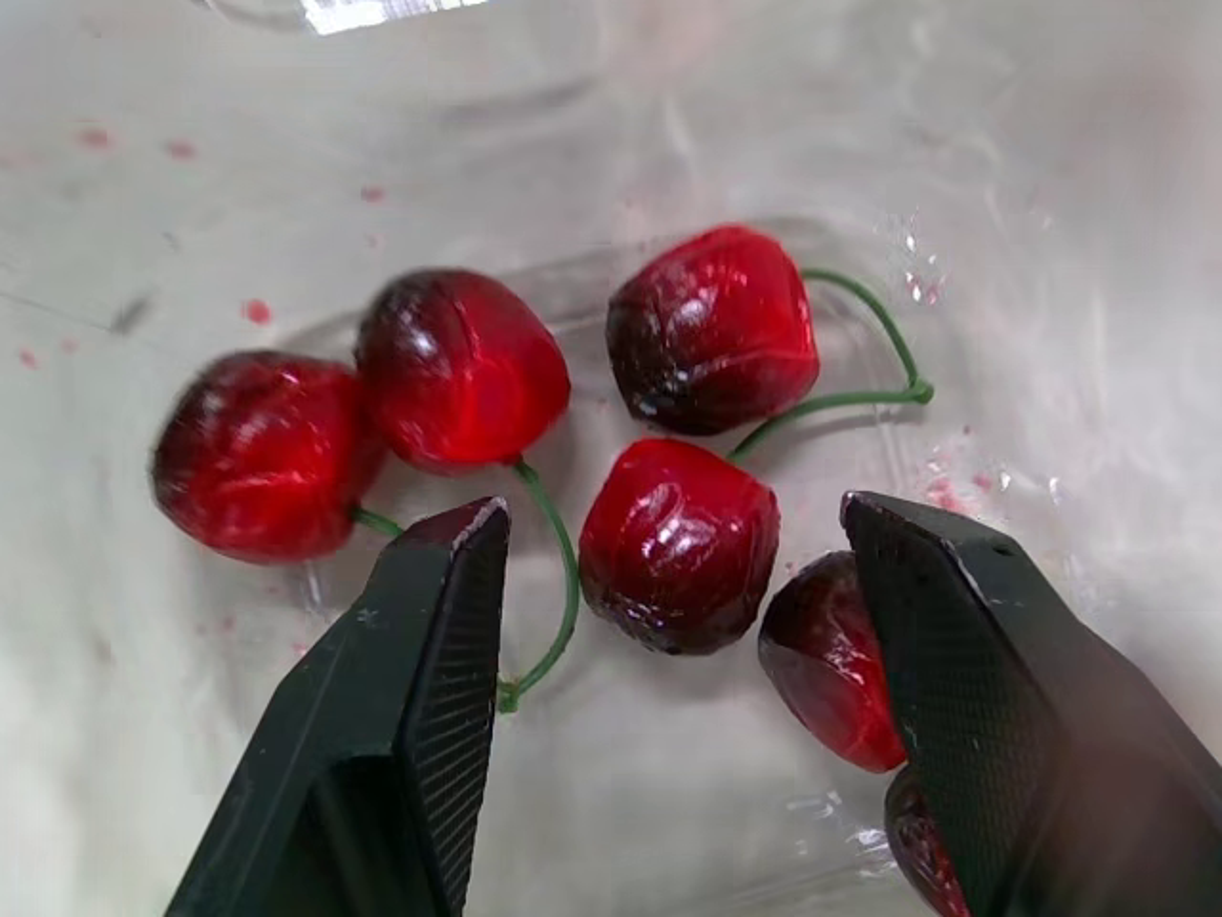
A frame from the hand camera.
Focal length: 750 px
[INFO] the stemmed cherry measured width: 0.03 m
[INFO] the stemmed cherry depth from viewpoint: 0.11 m
